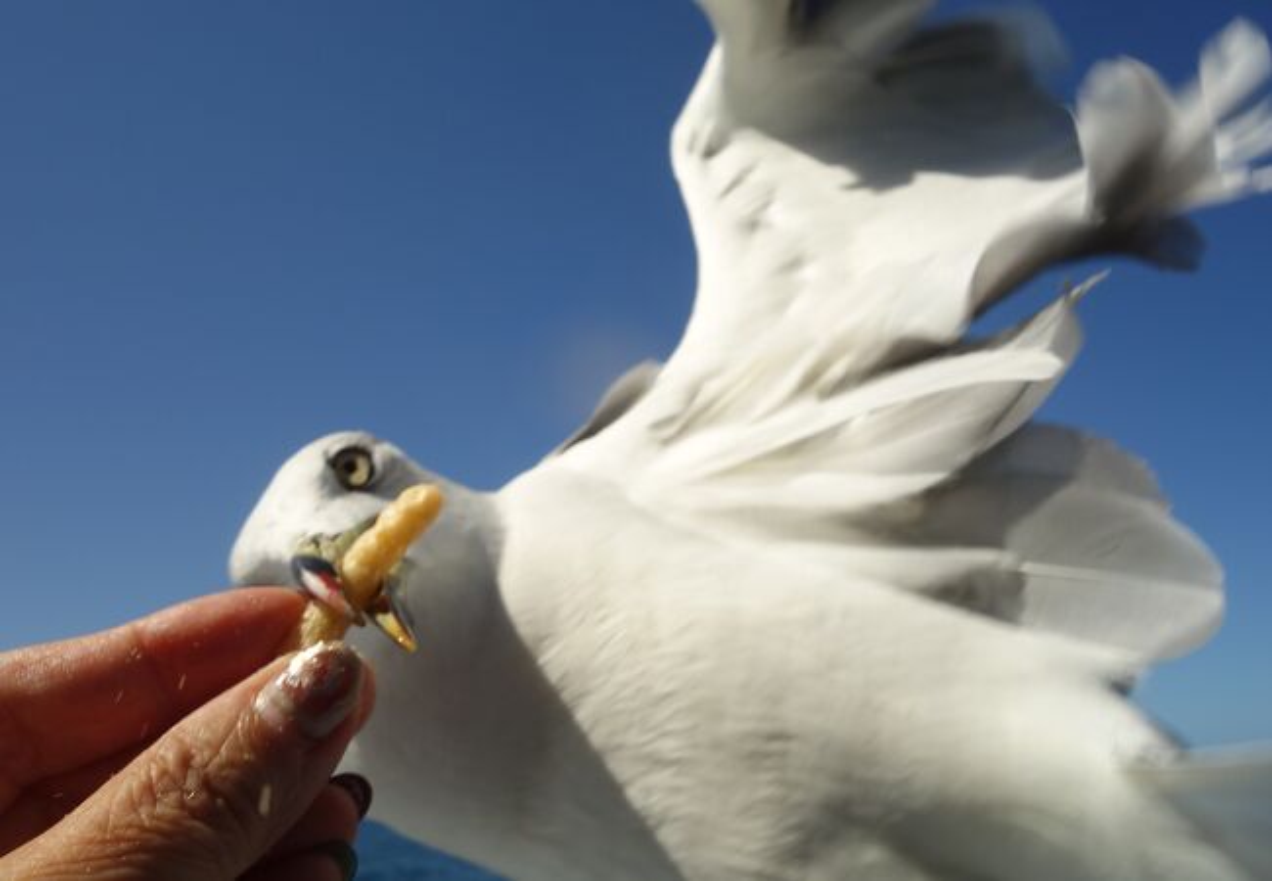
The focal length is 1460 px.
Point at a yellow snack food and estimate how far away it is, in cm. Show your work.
Pixel: (374, 568)
Opposite edges: (308, 647), (431, 486)
Size in pixels = √((431 − 308)² + (647 − 486)²) = 203 px
Physical size ≈ 3.7 cm
Distance = focal length × physical size / size in pixels = 1460 × 3.7 / 203 = 26.6 cm
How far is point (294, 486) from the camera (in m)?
0.288
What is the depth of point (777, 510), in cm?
31.8
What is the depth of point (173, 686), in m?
0.293
